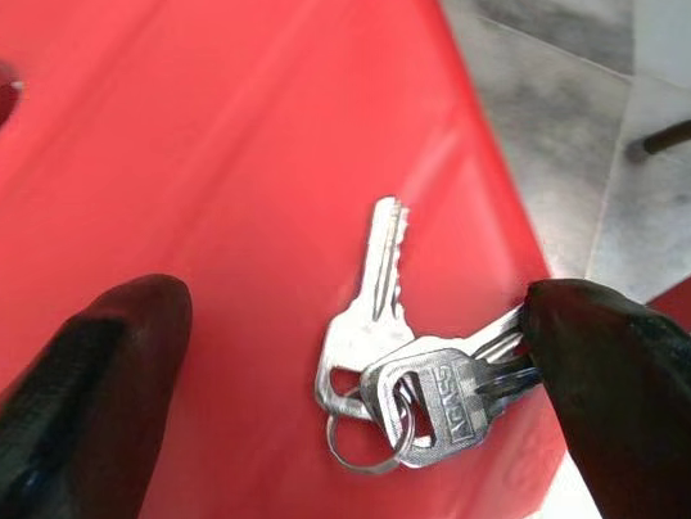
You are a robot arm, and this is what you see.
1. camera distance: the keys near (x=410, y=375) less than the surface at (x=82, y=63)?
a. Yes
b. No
a
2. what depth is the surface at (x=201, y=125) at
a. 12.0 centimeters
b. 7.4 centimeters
a
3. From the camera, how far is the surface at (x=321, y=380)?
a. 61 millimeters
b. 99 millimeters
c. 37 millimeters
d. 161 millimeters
b
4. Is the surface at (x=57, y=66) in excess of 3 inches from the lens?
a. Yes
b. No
a
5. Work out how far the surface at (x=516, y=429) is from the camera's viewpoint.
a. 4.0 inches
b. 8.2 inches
a
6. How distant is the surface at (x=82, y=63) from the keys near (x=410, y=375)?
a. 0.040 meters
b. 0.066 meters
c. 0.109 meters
c
